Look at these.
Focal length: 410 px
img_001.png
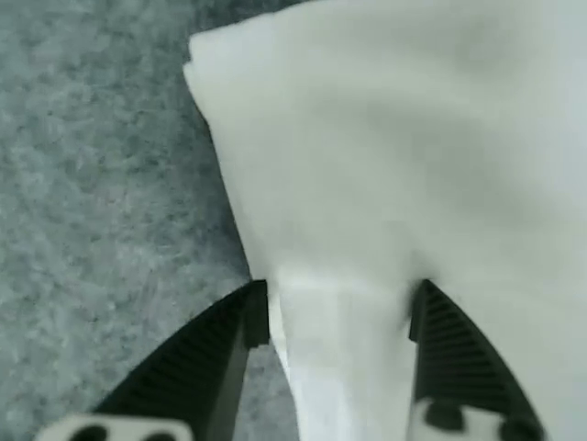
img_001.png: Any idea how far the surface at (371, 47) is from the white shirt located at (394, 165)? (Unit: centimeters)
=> 3.1 centimeters
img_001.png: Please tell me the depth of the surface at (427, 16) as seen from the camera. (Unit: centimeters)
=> 10.3 centimeters
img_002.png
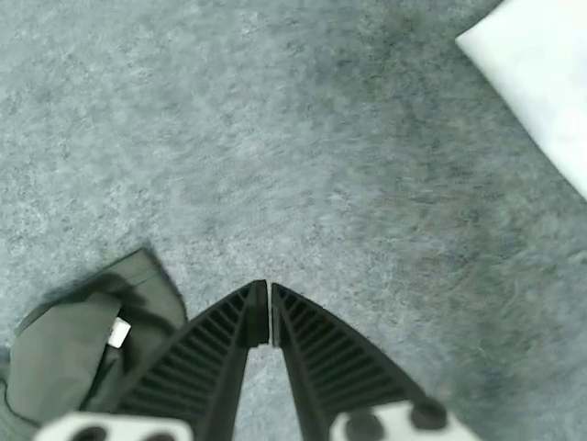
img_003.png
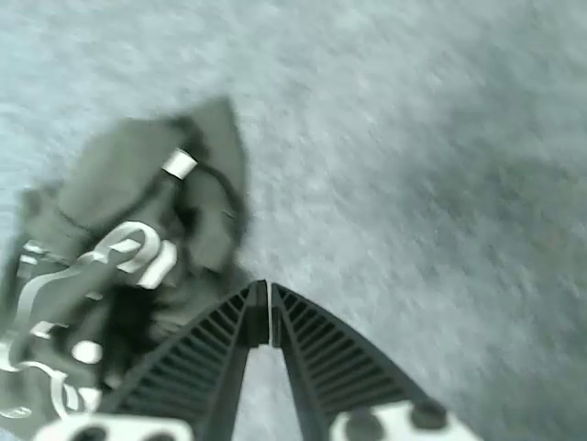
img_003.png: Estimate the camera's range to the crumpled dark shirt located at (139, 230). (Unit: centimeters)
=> 20.4 centimeters
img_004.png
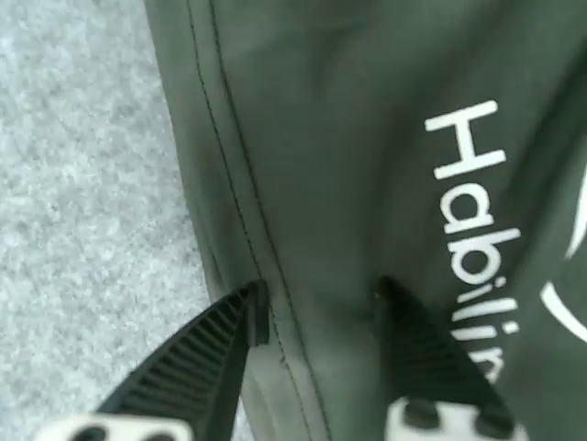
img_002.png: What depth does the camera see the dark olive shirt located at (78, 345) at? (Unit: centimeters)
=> 23.0 centimeters
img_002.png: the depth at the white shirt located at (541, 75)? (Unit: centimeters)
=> 22.5 centimeters
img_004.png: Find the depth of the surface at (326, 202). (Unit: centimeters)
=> 11.7 centimeters
